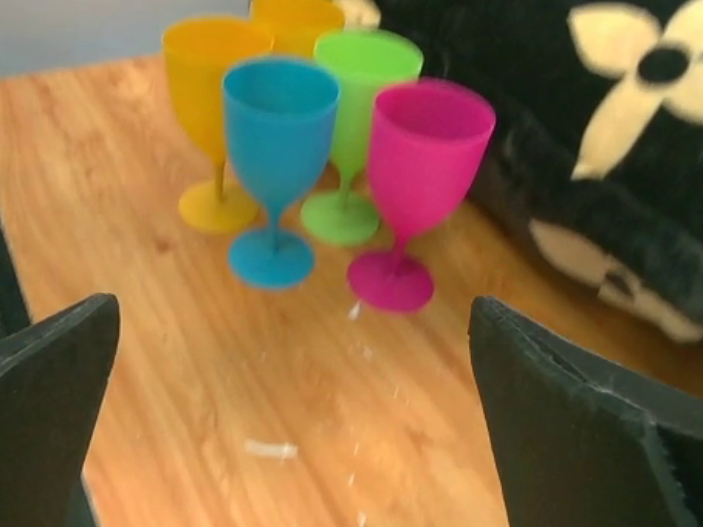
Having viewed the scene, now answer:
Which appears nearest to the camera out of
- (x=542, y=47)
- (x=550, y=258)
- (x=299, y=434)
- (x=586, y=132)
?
(x=299, y=434)

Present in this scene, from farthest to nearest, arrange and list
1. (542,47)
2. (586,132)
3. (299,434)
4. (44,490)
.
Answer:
1. (542,47)
2. (586,132)
3. (299,434)
4. (44,490)

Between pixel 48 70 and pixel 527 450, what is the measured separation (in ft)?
2.454

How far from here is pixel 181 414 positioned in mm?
403

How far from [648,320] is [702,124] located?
0.656 feet

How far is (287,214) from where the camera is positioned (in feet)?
1.850

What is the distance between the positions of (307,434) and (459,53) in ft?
1.141

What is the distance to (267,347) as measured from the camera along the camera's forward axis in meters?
0.452

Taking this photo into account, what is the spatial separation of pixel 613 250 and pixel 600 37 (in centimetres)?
16.5

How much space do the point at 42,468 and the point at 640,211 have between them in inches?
15.20

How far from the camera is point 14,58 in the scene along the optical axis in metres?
0.721

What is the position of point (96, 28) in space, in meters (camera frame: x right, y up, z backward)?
(-0.334, 0.307, -0.752)

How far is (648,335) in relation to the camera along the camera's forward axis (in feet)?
1.705

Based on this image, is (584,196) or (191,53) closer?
(584,196)

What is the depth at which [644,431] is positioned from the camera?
0.246ft

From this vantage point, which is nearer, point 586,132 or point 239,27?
point 586,132

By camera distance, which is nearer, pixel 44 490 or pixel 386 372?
pixel 44 490

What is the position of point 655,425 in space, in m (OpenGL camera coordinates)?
(0.037, -0.019, -0.076)

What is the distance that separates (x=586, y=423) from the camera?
90mm

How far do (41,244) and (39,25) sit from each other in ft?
1.248

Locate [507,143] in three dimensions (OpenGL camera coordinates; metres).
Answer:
(0.123, 0.096, -0.483)

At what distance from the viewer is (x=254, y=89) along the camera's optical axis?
435mm

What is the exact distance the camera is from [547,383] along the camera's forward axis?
104 mm
